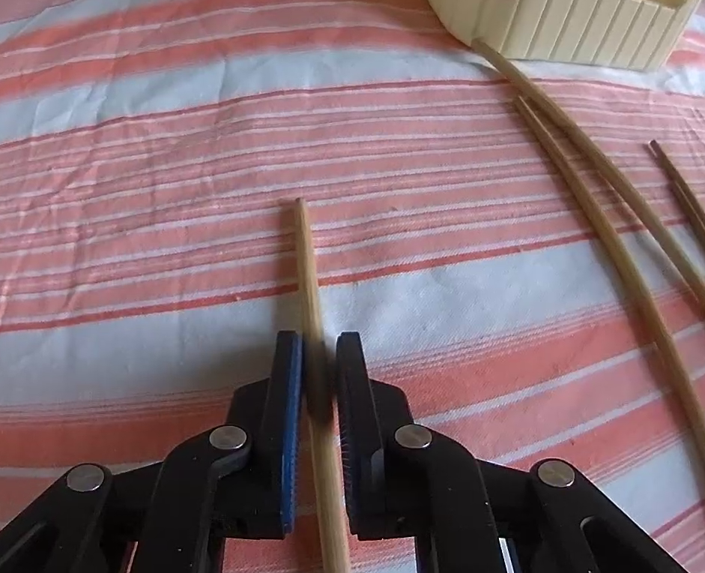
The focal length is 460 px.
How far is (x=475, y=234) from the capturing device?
14.7 centimetres

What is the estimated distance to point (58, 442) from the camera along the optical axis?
104 mm

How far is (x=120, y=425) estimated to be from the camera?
11.0 cm

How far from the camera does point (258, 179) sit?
146 millimetres

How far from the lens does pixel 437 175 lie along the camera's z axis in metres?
0.156

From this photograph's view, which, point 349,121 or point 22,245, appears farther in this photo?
point 349,121

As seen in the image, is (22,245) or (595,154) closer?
(22,245)

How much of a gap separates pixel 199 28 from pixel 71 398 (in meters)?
0.164

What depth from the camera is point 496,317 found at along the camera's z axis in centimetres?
13.6

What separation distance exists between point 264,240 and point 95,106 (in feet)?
0.309

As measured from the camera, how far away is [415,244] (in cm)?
14.3

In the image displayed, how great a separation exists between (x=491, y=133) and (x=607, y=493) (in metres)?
0.136

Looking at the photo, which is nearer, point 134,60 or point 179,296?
point 179,296

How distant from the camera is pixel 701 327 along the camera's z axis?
0.141 m

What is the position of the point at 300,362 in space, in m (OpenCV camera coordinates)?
(-0.012, 0.018, 0.107)

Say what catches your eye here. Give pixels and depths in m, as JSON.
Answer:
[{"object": "chopstick", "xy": [309, 282], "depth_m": 0.132}]

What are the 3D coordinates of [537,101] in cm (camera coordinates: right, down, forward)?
(8.0, -7.5, 17.3)

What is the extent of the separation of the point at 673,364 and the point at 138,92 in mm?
226
